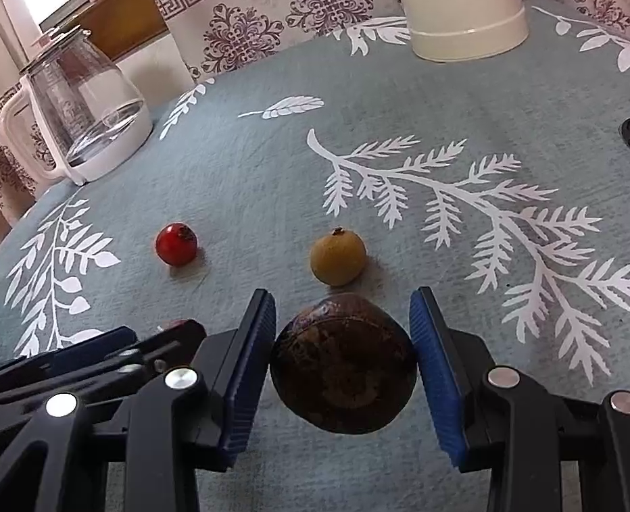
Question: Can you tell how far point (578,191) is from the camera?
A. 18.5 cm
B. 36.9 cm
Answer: A

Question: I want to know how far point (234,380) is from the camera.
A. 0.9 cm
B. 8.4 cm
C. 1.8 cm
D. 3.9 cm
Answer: B

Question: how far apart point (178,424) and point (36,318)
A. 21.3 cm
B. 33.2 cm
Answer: B

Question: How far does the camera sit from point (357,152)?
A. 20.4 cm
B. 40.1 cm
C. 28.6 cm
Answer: C

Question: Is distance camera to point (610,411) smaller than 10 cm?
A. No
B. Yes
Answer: B

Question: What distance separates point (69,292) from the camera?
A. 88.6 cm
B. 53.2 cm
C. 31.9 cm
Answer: C

